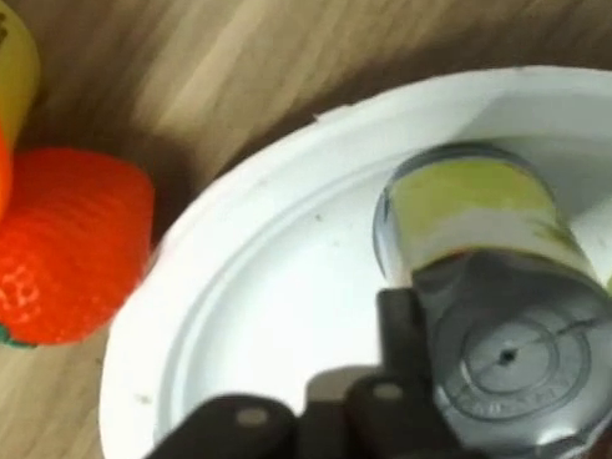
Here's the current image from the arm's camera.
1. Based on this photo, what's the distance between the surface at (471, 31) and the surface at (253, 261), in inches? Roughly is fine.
3 inches
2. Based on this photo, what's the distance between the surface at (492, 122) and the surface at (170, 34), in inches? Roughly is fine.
3 inches
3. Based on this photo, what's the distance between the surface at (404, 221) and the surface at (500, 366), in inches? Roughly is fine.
2 inches
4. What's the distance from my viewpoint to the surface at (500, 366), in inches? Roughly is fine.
6 inches
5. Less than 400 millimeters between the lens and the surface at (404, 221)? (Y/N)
Y
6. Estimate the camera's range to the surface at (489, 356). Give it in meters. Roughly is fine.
0.16 meters
